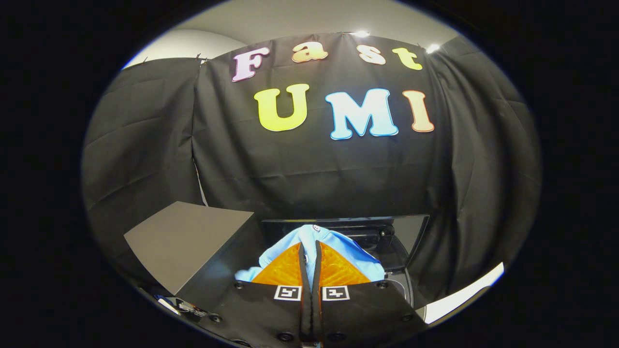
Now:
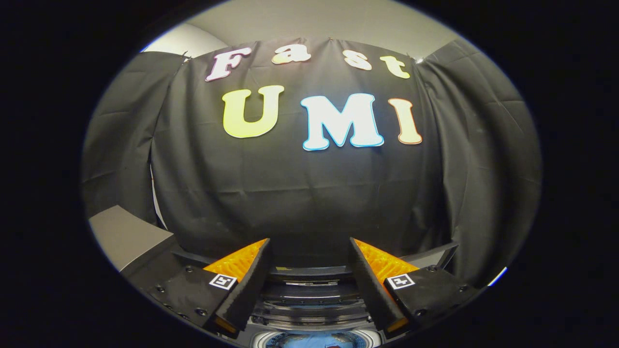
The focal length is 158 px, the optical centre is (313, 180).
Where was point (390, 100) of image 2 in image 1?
[404, 92]
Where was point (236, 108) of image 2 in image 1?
[268, 106]
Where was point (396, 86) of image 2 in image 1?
[409, 78]
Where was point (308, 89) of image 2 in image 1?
[330, 86]
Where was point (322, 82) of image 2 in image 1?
[341, 78]
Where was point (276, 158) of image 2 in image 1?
[310, 147]
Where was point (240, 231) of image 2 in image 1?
[280, 209]
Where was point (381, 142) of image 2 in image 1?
[396, 132]
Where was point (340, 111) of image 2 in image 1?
[360, 105]
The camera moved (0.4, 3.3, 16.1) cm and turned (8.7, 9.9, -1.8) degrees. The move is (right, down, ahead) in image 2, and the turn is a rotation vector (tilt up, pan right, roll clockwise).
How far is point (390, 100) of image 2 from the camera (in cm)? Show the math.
Match in image 1: (404, 92)
Lens distortion: too large to triangulate
Depth ≈ 67.3 cm
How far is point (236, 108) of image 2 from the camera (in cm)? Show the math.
Match in image 1: (268, 106)
Lens distortion: too large to triangulate
Depth ≈ 66.5 cm
